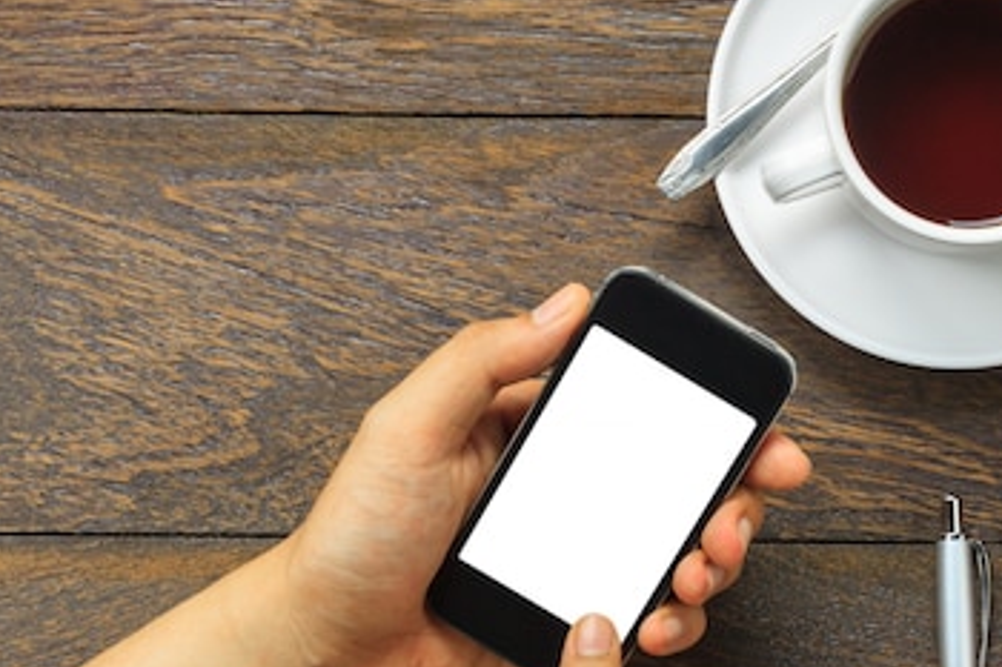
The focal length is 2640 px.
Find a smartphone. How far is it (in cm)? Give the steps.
Pixel: (611, 470)
Edge pixels: (485, 645), (725, 316)
Apparent span = √((725 - 485)² + (645 - 316)²) = 407 px
Real span ≈ 11.6 cm
Depth = focal length · real span / apparent span = 2640 · 11.6 / 407 = 75.2 cm
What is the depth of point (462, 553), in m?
0.758
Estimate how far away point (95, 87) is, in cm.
79.7
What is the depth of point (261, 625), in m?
0.774
